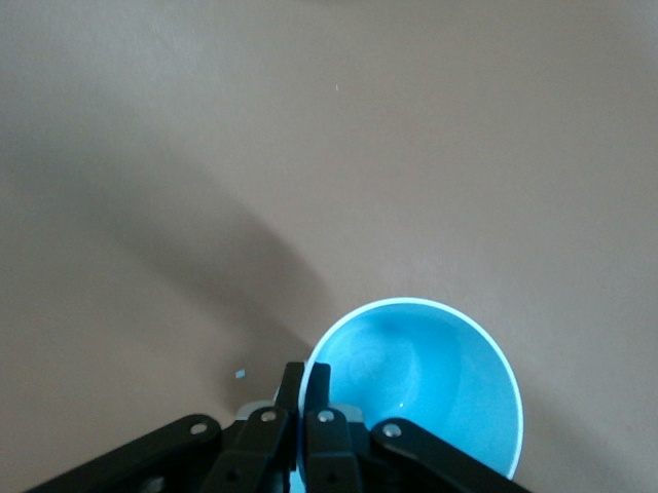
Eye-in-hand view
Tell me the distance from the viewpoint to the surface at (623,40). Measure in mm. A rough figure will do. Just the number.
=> 316
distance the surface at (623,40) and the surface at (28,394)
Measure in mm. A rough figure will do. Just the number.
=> 528
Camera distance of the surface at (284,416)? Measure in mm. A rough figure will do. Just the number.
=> 118
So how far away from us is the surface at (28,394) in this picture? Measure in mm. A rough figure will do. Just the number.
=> 286
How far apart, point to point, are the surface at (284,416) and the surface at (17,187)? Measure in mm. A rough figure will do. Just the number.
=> 278
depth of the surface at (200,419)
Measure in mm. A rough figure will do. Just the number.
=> 112
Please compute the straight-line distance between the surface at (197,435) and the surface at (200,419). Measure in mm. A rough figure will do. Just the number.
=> 6
